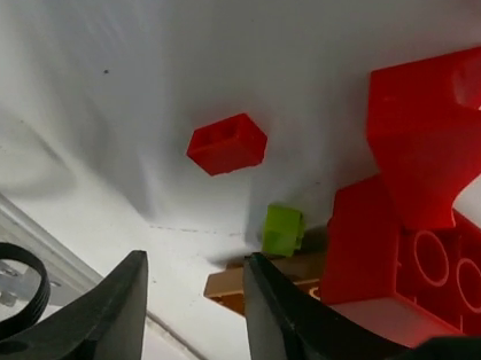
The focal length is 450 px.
**When you look at this photo, can you tell me which of the two, the red lego at (229, 146) or the green lego at (284, 221), is positioned farther away from the camera that took it?
1. the red lego
2. the green lego**
2.

**How long is the red lego at (229, 146)?**
18 millimeters

**How wide does the green lego at (284, 221) measure?**
12 millimeters

**Quick check: width of the red lego at (229, 146)?**
12 millimeters

